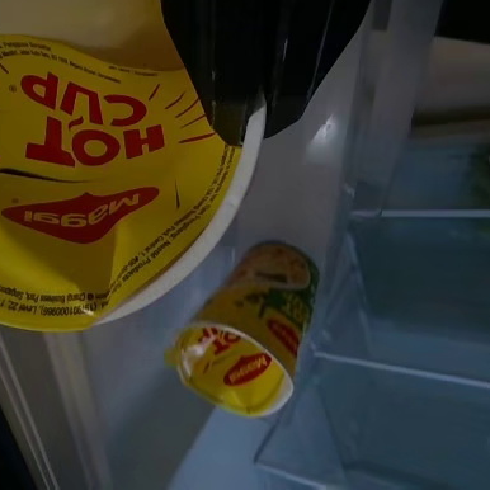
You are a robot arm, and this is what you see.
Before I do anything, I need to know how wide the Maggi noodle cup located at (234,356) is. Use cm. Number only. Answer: 7.0
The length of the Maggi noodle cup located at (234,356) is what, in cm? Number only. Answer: 12.1
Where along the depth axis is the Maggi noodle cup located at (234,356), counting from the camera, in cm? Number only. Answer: 34.6
